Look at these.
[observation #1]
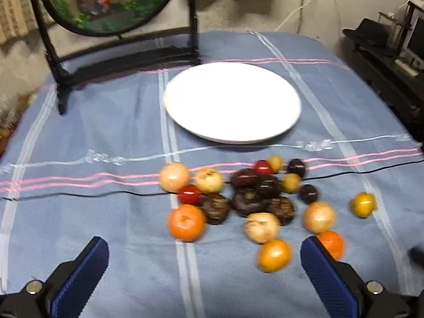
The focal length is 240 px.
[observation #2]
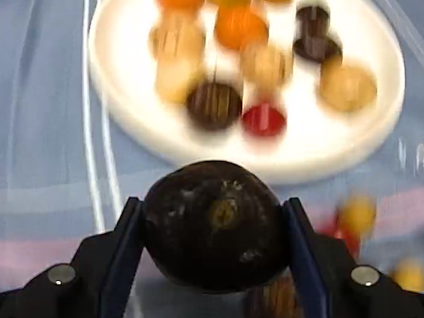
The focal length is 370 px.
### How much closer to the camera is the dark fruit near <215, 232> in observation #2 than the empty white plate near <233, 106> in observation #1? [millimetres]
347 millimetres

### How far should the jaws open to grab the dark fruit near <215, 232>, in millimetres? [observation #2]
43 millimetres

